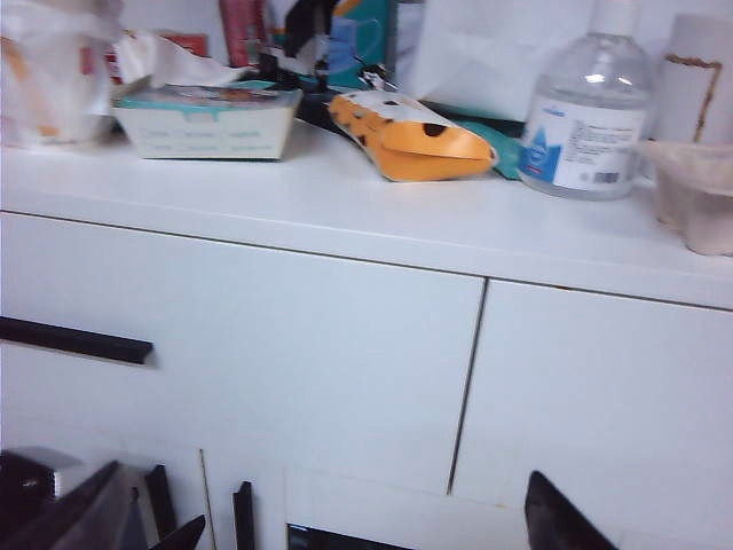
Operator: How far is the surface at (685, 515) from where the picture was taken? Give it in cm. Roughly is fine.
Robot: 36
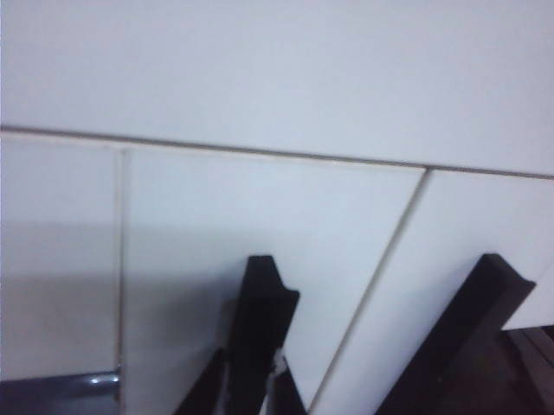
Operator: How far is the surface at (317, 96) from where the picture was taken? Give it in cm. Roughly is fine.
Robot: 10
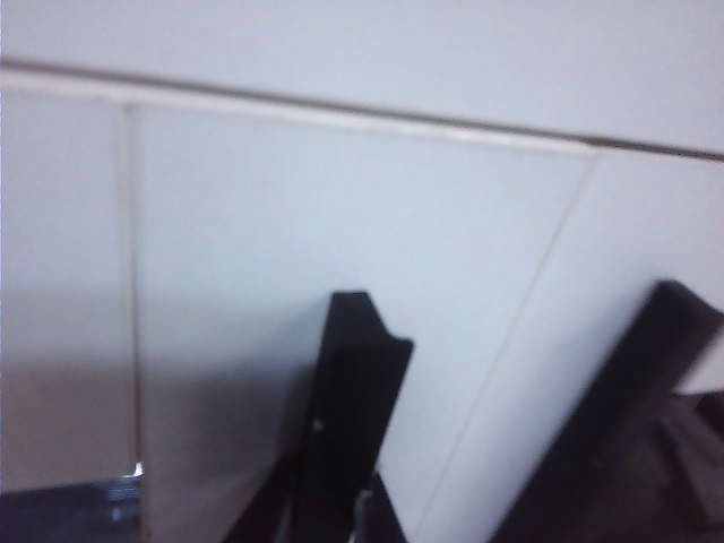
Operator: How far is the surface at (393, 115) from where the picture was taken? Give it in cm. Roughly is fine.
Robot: 8
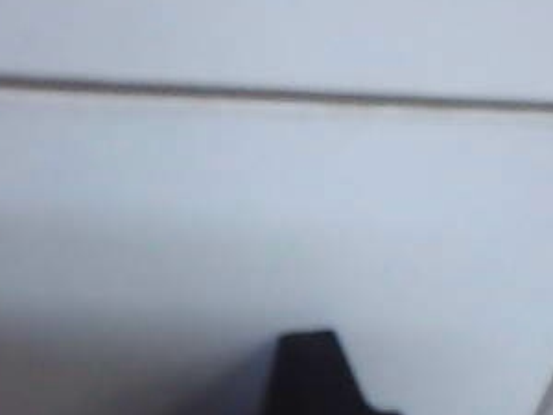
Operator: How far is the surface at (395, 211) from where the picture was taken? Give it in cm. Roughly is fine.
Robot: 9
